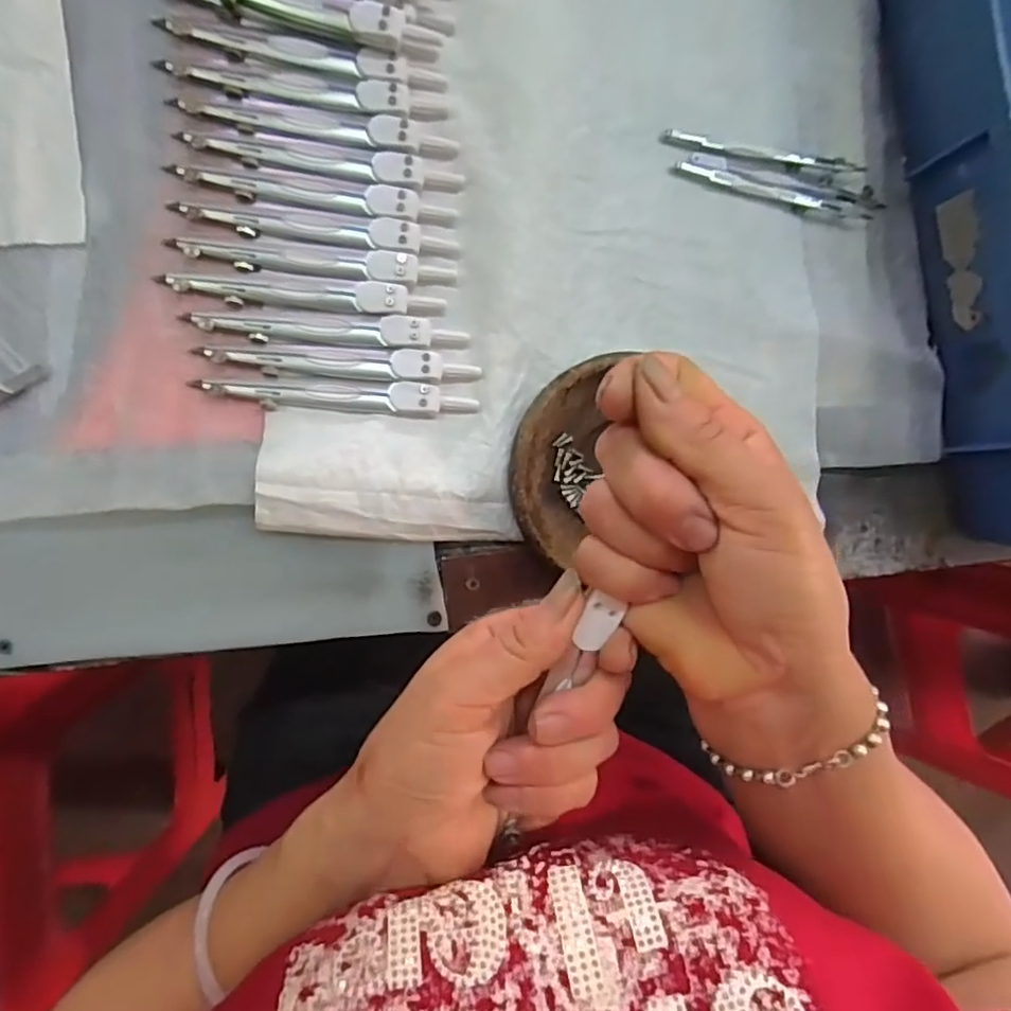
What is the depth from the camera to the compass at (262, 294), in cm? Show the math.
Edges: (171, 289), (444, 302)
True span across the line of sight ≈ 12.7 cm
Span in the image = √((444 − 171)² + (302 − 289)²) = 273 px
Focal length ≈ 640 px
Distance from the camera = focal length × true span / span in the image = 640 × 12.7 / 273 = 29.8 cm
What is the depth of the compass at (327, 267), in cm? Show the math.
Edges: (169, 247), (456, 270)
True span across the line of sight ≈ 13.4 cm
Span in the image = √((456 − 169)² + (270 − 247)²) = 288 px
Distance from the camera = focal length × true span / span in the image = 640 × 13.4 / 288 = 29.8 cm
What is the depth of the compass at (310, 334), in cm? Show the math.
Edges: (196, 327), (465, 334)
True span across the line of sight ≈ 12.6 cm
Span in the image = √((465 − 196)² + (334 − 327)²) = 269 px
Distance from the camera = focal length × true span / span in the image = 640 × 12.6 / 269 = 30.0 cm
